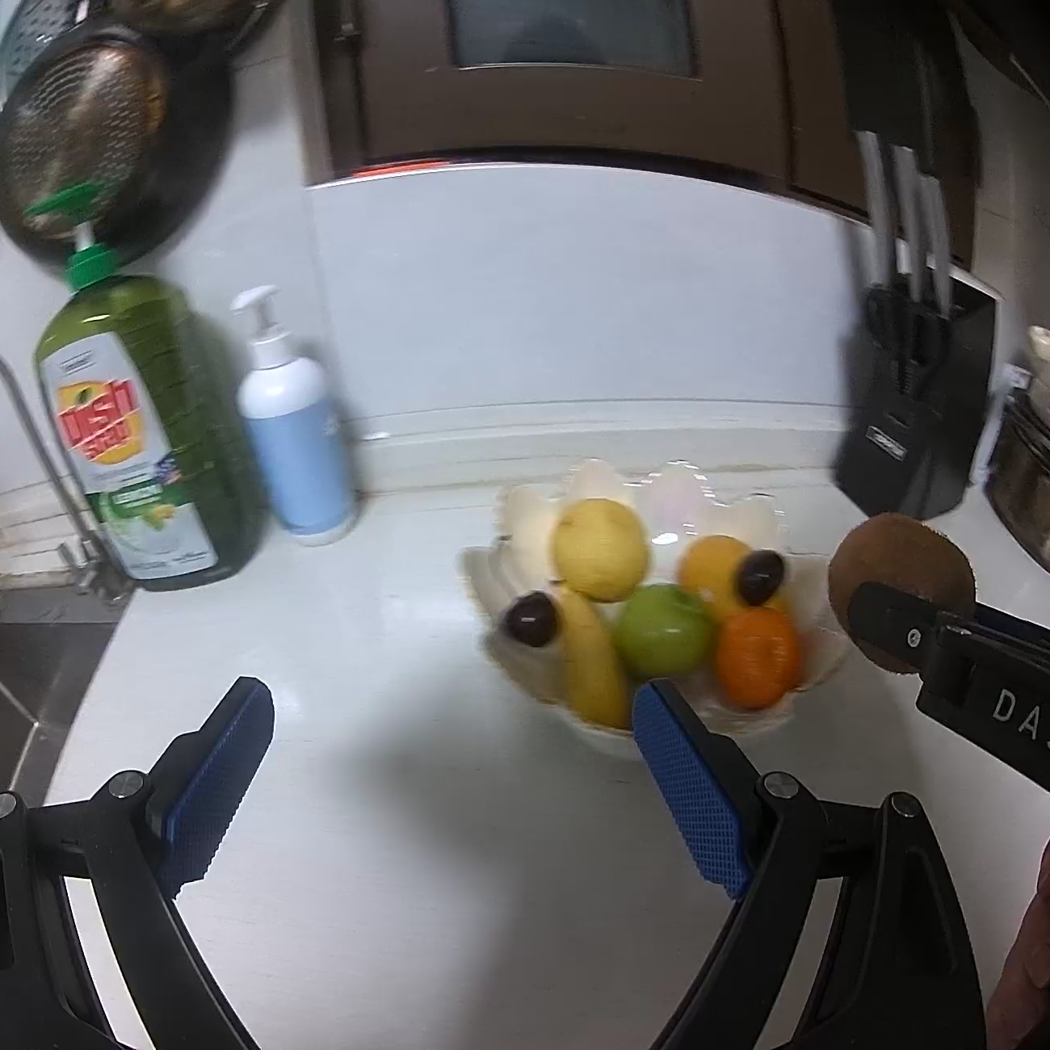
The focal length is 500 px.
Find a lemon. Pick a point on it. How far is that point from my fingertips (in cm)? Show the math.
Where the fingertips would meet: pixel (451, 678), depth ≈ 13.1 cm
Lemon: pixel (600, 537), depth ≈ 24.8 cm
Forward = object depth − fingertip depth = 24.8 − 13.1 = 11.7 cm
Right of the fingertips ≈ 7.7 cm
Down from the fingertips ≈ -4.1 cm
Total distance = √(forward² + right² + down²) = √(11.7² + 7.7² + (-4.1)²) = 14.6 cm
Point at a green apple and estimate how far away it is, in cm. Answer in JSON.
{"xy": [667, 625], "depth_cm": 21.0}
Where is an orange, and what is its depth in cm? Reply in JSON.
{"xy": [757, 657], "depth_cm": 18.6}
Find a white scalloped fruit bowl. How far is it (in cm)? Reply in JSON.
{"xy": [676, 505], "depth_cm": 28.8}
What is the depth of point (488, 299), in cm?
32.0
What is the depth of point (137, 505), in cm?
27.8
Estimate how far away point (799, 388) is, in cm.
35.4
